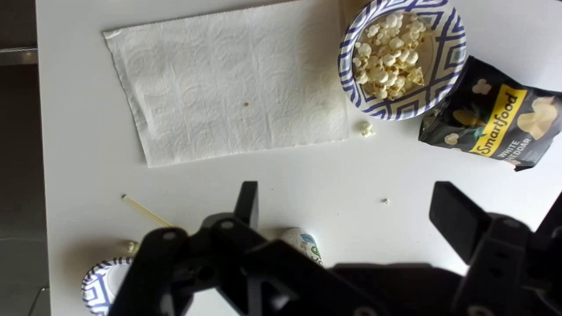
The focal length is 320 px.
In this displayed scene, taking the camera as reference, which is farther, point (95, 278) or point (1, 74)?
point (1, 74)

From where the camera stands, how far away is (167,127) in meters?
0.44

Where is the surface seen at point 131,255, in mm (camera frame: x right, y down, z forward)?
(-243, 155, 516)

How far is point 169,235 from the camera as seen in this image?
0.11 meters

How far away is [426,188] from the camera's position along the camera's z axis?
489 mm

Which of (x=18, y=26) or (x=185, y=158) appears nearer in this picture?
(x=185, y=158)

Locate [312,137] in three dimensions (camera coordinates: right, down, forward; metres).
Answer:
(0.041, -0.030, 0.446)

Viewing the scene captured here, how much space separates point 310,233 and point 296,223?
30 millimetres

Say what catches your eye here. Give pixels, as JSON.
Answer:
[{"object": "printed cup", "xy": [303, 243]}]

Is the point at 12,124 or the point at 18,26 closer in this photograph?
the point at 18,26

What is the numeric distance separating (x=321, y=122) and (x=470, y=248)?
0.32 metres

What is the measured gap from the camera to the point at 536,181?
1.612 ft

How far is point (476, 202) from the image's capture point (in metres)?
0.50

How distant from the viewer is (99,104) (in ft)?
1.38

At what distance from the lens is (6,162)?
1.19 metres

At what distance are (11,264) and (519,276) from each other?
184.1cm

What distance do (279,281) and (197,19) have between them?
0.38m

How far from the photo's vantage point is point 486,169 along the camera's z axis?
48.0cm
